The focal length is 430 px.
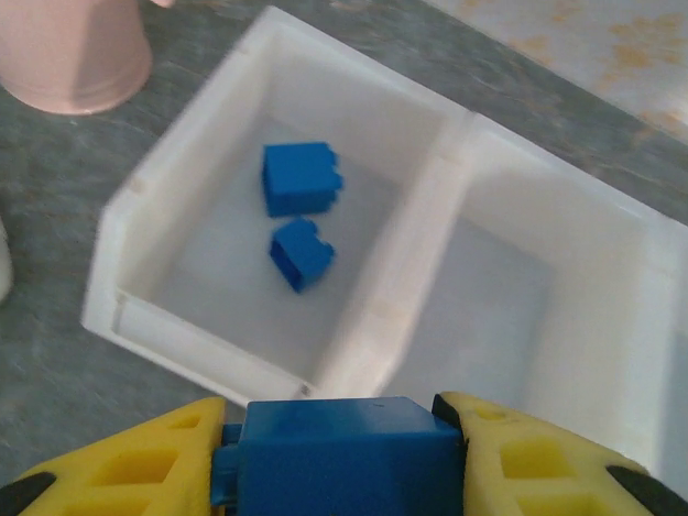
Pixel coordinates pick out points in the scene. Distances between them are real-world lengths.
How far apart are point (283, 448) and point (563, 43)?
434mm

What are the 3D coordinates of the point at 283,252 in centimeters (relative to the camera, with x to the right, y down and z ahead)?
(-3.3, -0.3, 23.5)

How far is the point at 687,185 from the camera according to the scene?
0.369 meters

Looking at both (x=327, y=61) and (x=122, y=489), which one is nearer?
(x=122, y=489)

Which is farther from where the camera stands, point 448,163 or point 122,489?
point 448,163

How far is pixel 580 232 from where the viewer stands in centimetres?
25.9

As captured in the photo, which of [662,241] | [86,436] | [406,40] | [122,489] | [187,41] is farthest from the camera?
[406,40]

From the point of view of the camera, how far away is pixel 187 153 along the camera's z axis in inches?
7.53

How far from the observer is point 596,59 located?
1.256 feet

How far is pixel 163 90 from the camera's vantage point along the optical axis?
0.926 feet

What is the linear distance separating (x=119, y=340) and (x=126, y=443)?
0.143 metres

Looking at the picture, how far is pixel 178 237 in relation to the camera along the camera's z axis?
234 mm

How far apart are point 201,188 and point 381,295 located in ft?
0.382

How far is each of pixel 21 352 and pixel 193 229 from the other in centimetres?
10.5

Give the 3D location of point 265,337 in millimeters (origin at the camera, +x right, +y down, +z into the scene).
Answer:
(-44, 44, 241)

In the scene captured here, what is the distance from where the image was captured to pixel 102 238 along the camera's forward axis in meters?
0.173

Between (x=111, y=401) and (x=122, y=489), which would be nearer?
(x=122, y=489)

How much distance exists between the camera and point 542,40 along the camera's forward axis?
384 millimetres

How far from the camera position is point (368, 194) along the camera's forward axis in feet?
0.941

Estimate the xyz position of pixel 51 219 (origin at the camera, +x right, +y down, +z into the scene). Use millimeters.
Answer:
(-164, -22, 238)

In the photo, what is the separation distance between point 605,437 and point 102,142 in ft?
1.019

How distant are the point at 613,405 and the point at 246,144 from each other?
0.240 m

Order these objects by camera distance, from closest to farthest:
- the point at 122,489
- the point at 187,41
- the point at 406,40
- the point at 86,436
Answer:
the point at 122,489
the point at 86,436
the point at 187,41
the point at 406,40
